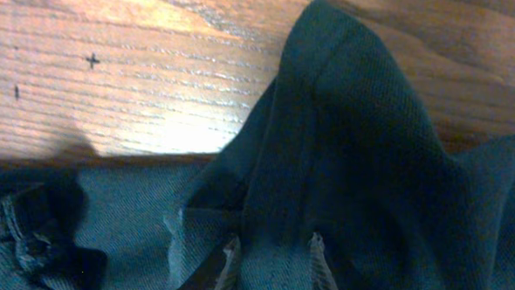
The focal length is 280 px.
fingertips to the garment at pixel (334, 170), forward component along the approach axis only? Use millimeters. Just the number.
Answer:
21
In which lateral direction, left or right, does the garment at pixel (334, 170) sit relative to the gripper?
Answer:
right
